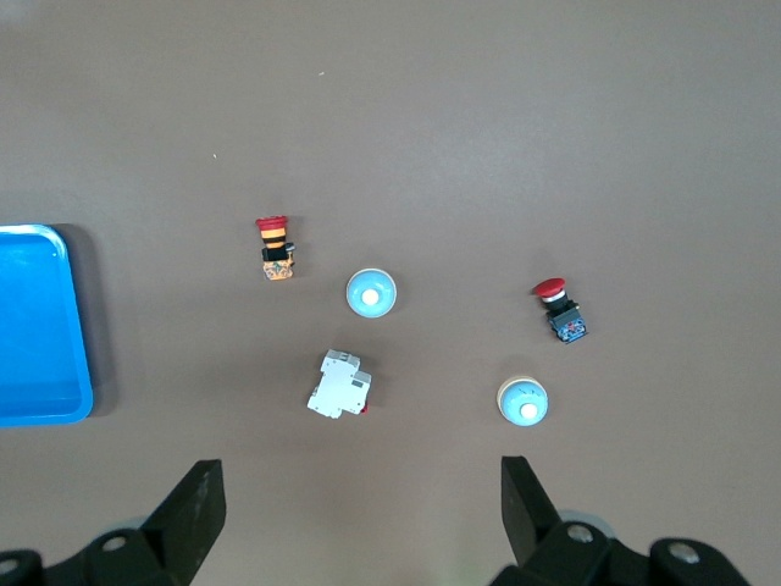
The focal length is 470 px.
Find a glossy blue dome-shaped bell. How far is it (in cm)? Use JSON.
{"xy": [370, 287], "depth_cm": 57.8}
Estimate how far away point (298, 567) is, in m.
0.69
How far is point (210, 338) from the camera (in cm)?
63.1
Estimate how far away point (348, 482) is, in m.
0.66
